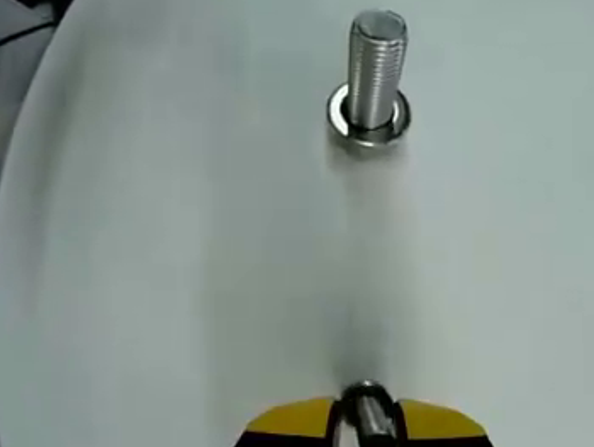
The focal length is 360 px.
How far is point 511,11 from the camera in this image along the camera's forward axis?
0.598 feet

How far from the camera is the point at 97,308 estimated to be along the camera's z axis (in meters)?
0.153

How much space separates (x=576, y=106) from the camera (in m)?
0.155

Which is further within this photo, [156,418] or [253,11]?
[253,11]

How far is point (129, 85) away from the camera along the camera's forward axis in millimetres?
192

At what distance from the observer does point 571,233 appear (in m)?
0.134

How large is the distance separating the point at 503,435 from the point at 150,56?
0.277 meters

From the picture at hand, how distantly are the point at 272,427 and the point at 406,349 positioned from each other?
70 mm

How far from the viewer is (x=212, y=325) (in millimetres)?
143

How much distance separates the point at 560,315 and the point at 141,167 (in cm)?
21.3

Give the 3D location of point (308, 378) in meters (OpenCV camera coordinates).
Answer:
(0.003, 0.060, 0.132)

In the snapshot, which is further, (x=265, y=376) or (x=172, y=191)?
(x=172, y=191)

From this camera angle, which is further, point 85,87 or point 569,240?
point 85,87

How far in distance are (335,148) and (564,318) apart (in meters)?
0.131

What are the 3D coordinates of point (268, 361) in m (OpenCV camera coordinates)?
(-0.012, 0.054, 0.136)

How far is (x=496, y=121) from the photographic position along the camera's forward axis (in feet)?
0.513

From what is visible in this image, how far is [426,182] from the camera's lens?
0.494ft

